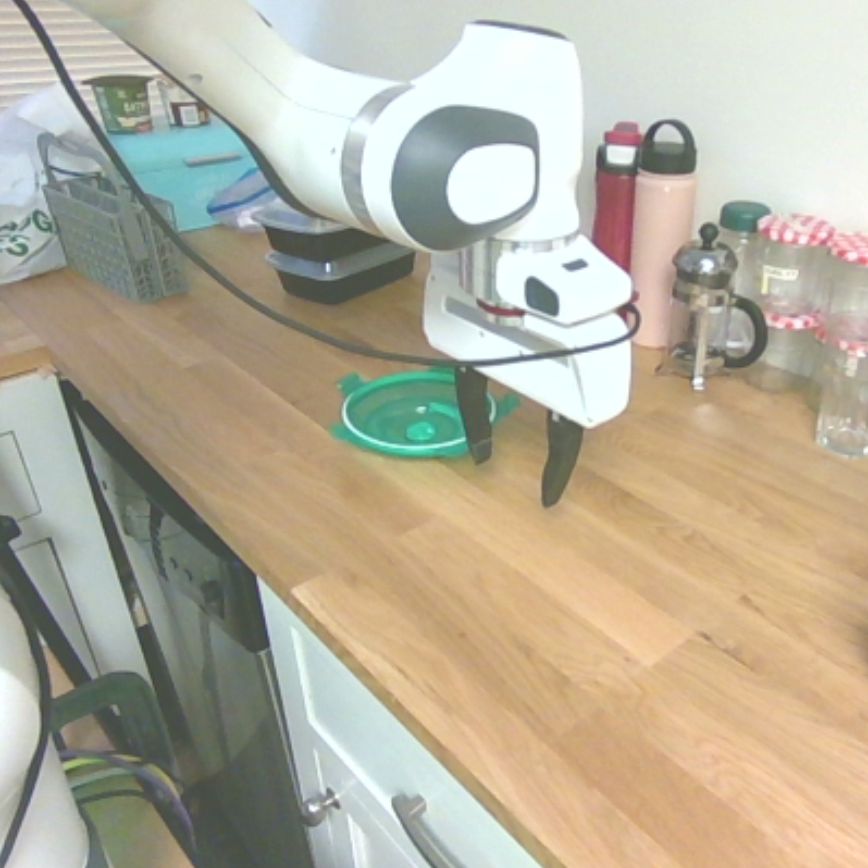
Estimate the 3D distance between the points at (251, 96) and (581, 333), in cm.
24.8
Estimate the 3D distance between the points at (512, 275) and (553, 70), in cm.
13.1
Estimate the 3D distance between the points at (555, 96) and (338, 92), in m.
0.134
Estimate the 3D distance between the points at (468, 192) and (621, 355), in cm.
16.4
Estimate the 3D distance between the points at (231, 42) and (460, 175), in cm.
14.7
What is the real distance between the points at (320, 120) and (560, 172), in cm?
15.3
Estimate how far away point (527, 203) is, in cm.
52.8
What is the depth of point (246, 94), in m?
0.499
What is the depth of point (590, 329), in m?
0.577
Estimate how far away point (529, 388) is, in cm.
64.0
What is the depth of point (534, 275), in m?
0.573
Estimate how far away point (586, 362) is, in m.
0.576
